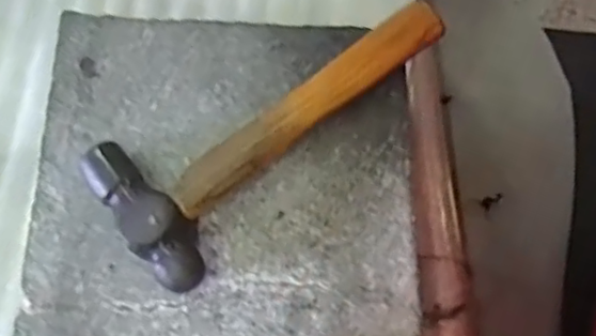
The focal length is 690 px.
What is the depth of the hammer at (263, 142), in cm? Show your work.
Edges: (155, 279), (428, 5)
True span parallel to the image plane ~ 15.3 cm
Span in the image = sqrt((428 - 155)**2 + (279 - 5)**2) = 387 px
Distance = focal length * true span / span in the image = 690 * 15.3 / 387 = 27.3 cm
